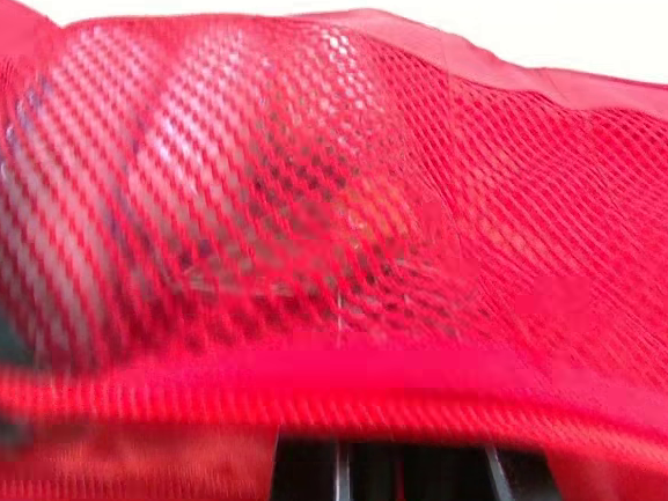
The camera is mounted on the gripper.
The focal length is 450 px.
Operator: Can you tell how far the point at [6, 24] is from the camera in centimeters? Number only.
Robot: 10.2
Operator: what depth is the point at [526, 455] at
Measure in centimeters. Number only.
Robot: 6.2
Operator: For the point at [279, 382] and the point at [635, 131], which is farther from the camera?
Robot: point at [635, 131]
